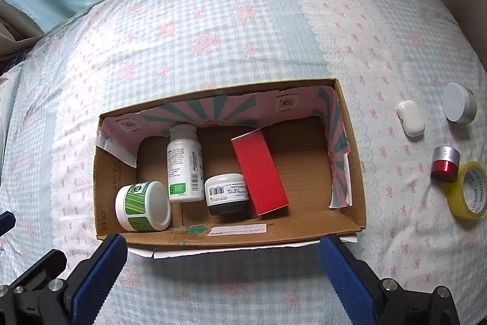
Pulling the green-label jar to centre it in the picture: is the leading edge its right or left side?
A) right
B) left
A
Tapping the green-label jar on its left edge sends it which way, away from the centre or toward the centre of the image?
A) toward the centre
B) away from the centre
A
